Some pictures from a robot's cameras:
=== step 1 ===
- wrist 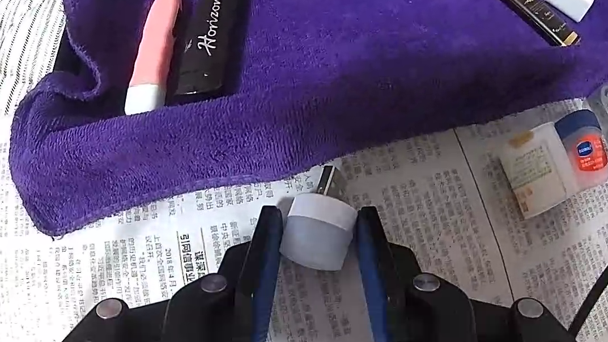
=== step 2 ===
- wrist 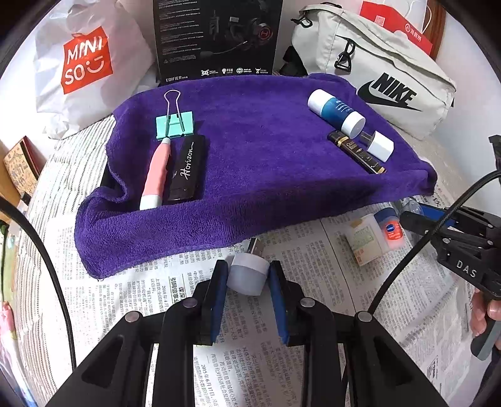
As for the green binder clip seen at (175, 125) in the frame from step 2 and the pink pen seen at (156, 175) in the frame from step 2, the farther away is the green binder clip.
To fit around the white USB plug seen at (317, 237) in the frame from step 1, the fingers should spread 2.2 cm.
